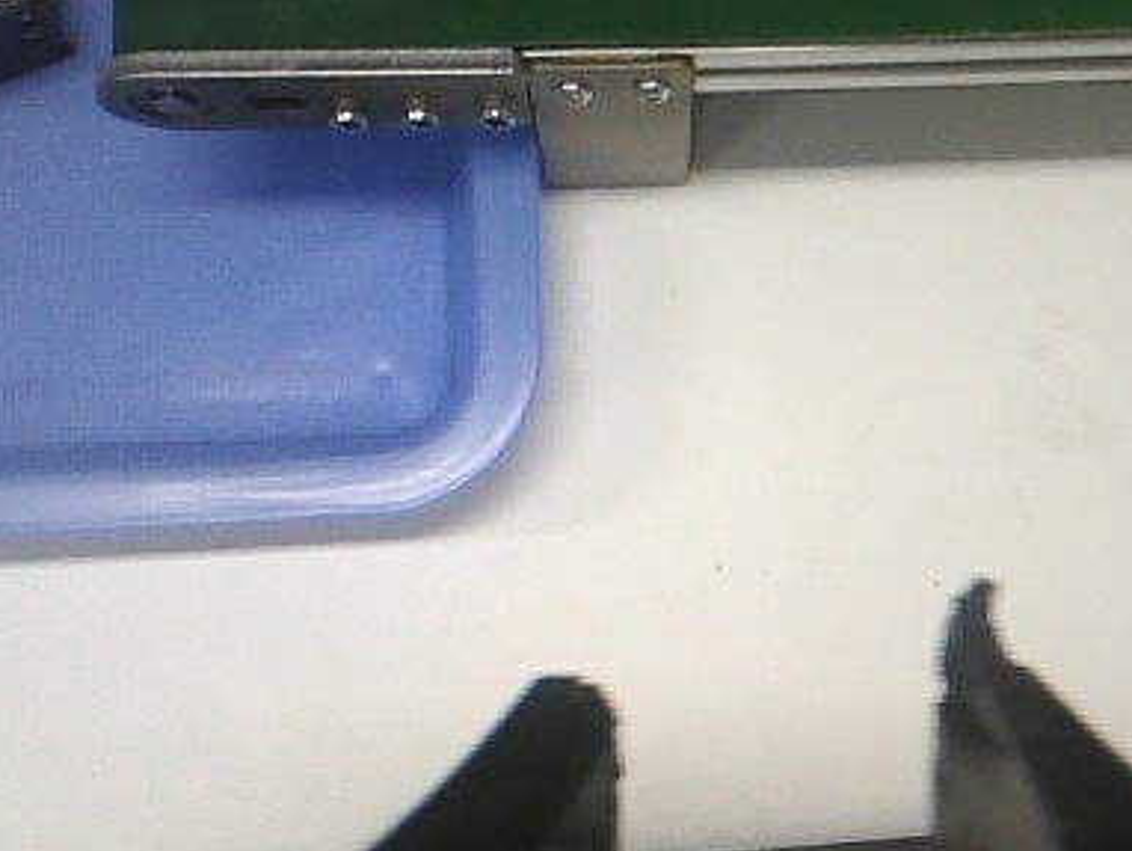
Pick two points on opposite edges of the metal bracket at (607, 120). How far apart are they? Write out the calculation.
Physical size ≈ 3.3 cm
Edge pixels: (534, 120), (691, 120)
Apparent size = 691 - 534 = 157 px
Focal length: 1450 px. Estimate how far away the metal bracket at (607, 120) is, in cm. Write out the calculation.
Depth = focal length * physical size / apparent size = 1450 * 3.3 / 157 = 30.5 cm
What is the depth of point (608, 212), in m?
0.35
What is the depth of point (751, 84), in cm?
29.8
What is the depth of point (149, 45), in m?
0.28
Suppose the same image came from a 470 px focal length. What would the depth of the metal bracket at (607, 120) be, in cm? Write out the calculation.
Depth = focal length * physical size / apparent size = 470 * 3.3 / 157 = 9.9 cm
